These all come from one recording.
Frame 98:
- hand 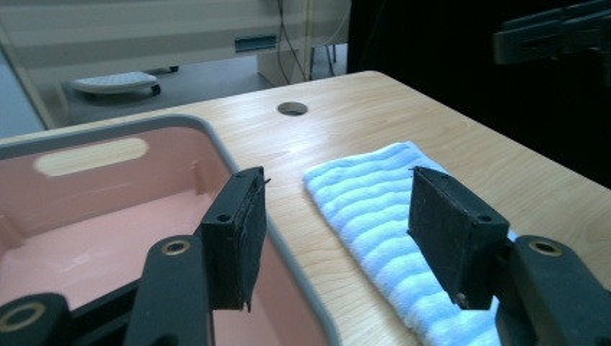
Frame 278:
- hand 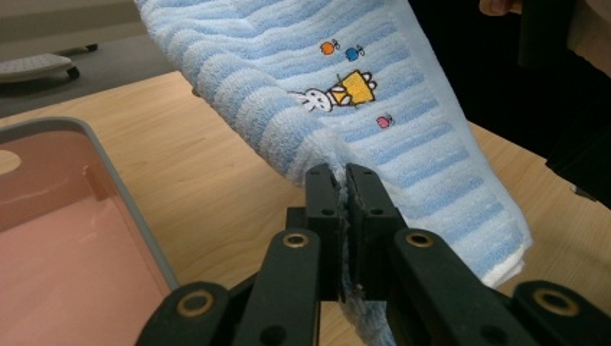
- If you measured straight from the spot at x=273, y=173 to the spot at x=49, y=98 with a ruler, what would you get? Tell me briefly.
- Around 1.637 m.
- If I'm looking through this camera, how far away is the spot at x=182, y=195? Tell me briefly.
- Looks like 0.317 m.
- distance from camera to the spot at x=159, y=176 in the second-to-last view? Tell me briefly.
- 0.311 m from the camera.
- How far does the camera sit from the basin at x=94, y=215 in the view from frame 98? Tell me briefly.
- Looks like 0.298 m.
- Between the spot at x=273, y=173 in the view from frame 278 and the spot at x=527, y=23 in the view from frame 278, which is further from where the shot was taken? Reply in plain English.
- The spot at x=273, y=173 in the view from frame 278, I'd say.
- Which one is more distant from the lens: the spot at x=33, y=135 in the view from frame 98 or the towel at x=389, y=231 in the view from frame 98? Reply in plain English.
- The spot at x=33, y=135 in the view from frame 98, by depth.
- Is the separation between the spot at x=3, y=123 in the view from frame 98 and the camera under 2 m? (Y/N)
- Y
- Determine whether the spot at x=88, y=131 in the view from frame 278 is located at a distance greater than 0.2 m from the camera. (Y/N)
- Y
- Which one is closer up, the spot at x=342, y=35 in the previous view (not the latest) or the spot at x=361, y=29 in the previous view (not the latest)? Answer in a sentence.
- It's the spot at x=361, y=29 in the previous view (not the latest).
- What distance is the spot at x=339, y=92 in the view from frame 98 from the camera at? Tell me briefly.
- Estimated at 0.564 m.
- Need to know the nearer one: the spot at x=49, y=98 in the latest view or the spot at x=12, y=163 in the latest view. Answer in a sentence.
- That would be the spot at x=12, y=163 in the latest view.
